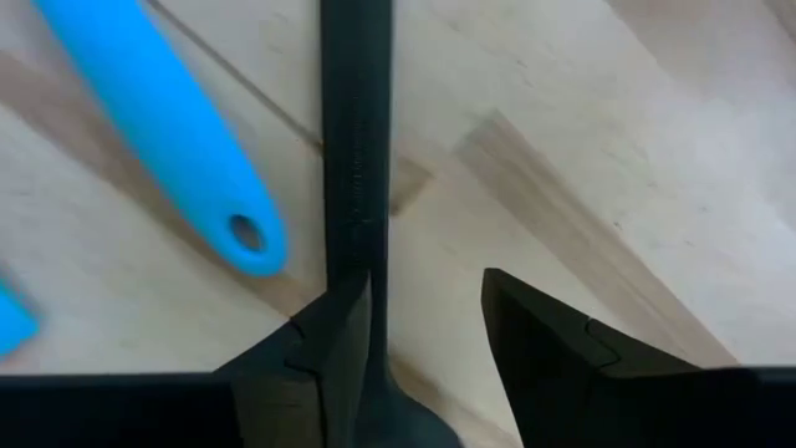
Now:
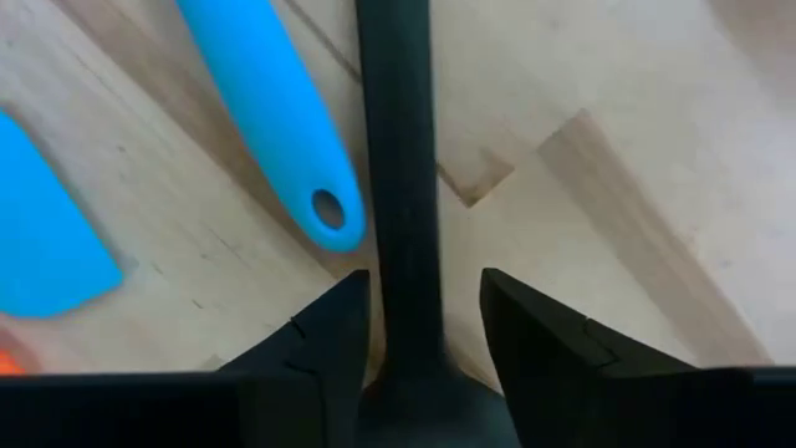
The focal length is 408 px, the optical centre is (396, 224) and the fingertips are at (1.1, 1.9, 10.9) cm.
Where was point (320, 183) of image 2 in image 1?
[235, 209]
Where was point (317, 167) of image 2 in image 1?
[231, 193]
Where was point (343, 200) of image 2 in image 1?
[262, 225]
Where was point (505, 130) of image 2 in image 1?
[419, 136]
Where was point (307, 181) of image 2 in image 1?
[221, 207]
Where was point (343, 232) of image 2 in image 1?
[266, 255]
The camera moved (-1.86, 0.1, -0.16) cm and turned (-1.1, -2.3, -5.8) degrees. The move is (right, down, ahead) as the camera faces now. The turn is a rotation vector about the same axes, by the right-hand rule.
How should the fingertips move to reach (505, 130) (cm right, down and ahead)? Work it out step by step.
Match in image 1: (419, 136)
Lens distortion: small
Corrected for the turn = (419, 136) rotated by (1.1, 2.3, 5.8) degrees = (445, 131)
Shift in x = 445 - 505 = -60 px
Pixels from centre = 445 - 396 = 49 px
Depth = (focal length × move right - pixels from centre × move ahead) / shift = (408 × (-1.86) - 49 × (-0.16)) / (-60) = (-758.88 - (-7.84)) / (-60) = -751.04 / (-60) = 12.5 cm
Right of the camera = (x - centre x) × depth / focal length = (505 - 396) × 12.5 / 408 = 3.3 cm
Down from the camera = (y - centre y) × depth / focal length = (130 - 224) × 12.5 / 408 = -2.9 cm
From the fingertips = (right, down, depth) - fingertips = (3.3, -2.9, 12.5) - (1.1, 1.9, 10.9) = (2.2, -4.8, 1.6) cm
Would closing now pinch that exact spot? no
